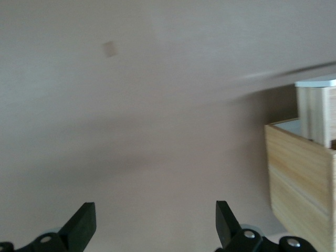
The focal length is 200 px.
To line up with the drawer @ column 315, row 112, the gripper must shift right.
Along where the gripper points, the separation between its tips and the drawer @ column 315, row 112 is 0.190 m.
Relative to where the jaws point in the wrist view, the drawer @ column 315, row 112 is 0.073 m up.
